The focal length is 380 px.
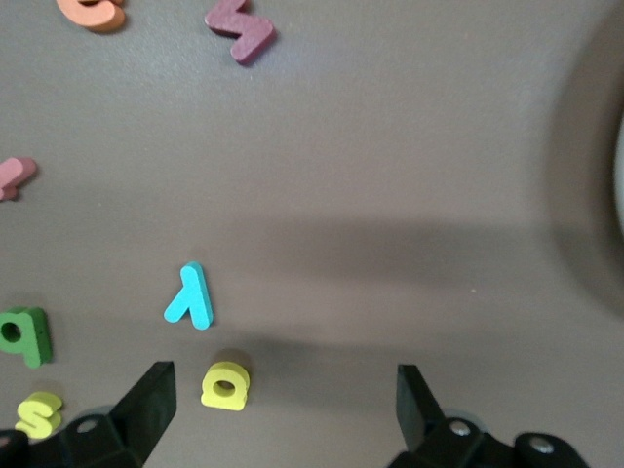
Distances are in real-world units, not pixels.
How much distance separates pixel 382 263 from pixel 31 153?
18.3cm

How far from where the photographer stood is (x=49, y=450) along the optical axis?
0.333 feet

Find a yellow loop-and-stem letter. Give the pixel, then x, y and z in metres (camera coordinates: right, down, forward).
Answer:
(225, 385), at (-0.050, 0.085, 0.212)

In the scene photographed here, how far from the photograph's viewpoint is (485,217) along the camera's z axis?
0.189 metres

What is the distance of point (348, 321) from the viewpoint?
202 mm

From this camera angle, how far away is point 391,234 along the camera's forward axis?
0.191 m

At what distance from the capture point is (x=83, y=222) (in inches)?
7.52

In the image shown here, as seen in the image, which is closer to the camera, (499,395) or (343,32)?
(343,32)

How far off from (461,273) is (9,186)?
0.749 ft

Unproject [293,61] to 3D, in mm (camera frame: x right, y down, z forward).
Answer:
(-9, -80, 173)

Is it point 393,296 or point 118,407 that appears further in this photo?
point 393,296

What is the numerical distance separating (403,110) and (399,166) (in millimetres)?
26

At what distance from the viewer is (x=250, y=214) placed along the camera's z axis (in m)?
0.190

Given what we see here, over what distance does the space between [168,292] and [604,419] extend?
25.5cm

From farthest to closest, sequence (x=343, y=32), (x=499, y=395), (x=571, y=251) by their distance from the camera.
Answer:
1. (x=499, y=395)
2. (x=571, y=251)
3. (x=343, y=32)

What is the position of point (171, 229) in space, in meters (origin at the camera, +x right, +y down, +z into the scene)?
(-0.073, -0.003, 0.192)

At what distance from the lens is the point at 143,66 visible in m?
0.174

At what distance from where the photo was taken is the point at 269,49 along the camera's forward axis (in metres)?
0.172
